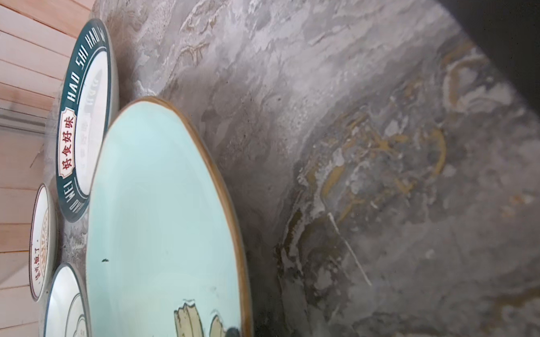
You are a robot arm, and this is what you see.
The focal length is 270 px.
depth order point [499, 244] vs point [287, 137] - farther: Point [287, 137].
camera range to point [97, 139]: 0.285 m.
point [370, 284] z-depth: 0.092 m.
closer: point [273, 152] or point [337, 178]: Point [337, 178].
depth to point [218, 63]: 0.162 m.
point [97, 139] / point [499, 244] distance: 0.331 m.
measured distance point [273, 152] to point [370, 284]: 0.064 m.
